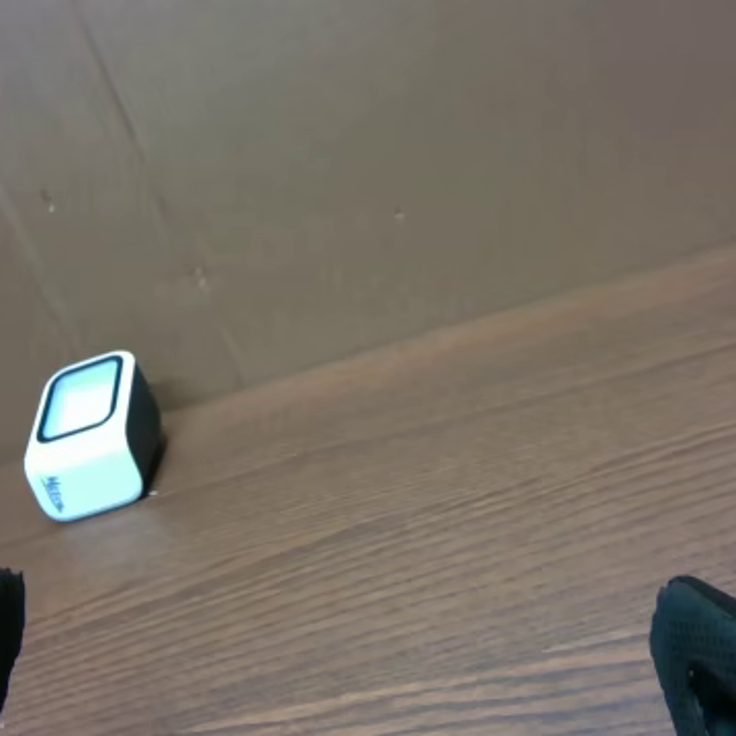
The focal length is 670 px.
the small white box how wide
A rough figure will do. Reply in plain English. Just about 11 cm.
